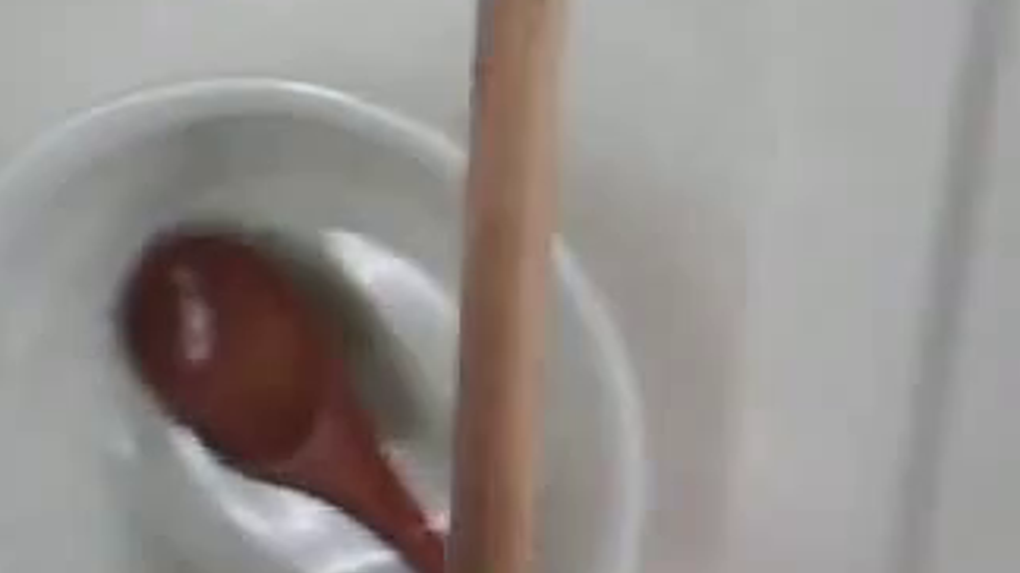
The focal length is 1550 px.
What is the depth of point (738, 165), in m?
0.29
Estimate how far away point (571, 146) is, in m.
0.30
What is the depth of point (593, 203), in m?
0.30
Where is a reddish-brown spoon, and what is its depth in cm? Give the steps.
Pixel: (231, 344)
Endpoints: (240, 470), (347, 373)
Apparent size = √((347 - 240)² + (470 - 373)²) = 144 px
Real size ≈ 2.7 cm
Depth = focal length × real size / apparent size = 1550 × 2.7 / 144 = 29.1 cm
